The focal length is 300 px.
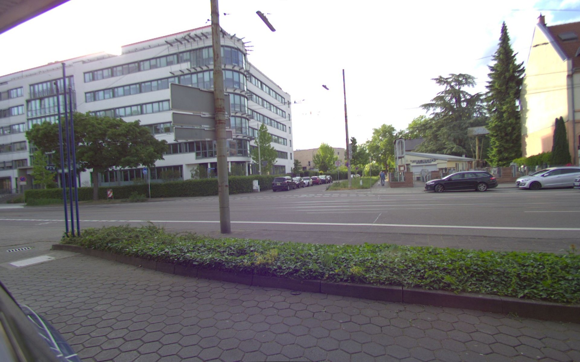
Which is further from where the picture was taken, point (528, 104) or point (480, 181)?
point (528, 104)

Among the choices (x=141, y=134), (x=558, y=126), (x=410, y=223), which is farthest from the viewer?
(x=141, y=134)

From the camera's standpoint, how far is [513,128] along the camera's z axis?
128 ft

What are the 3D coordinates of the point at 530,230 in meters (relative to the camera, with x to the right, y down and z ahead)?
(6.65, 1.32, 8.18)

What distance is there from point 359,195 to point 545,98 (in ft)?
77.7

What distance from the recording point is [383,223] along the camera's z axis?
10344 millimetres

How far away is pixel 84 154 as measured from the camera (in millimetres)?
30753

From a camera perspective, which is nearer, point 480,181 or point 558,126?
point 480,181

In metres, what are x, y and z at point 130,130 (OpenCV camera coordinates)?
(-15.70, -4.87, 30.41)

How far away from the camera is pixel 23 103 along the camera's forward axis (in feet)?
173

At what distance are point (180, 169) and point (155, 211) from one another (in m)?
30.8

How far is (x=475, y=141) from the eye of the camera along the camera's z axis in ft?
214

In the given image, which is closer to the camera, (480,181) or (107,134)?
(480,181)

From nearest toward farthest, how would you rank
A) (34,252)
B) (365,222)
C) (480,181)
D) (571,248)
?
(571,248), (34,252), (365,222), (480,181)

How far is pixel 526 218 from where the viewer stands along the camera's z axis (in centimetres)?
970

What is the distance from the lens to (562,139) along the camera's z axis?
26275 millimetres

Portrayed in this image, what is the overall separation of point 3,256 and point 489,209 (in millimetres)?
15751

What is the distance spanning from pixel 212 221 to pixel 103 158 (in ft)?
79.2

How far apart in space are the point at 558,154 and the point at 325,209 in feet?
81.7

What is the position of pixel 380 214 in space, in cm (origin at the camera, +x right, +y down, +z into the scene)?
(386, 136, 1224)

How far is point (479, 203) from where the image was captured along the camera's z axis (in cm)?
1404

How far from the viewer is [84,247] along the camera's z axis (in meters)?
7.04

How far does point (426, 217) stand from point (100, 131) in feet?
101
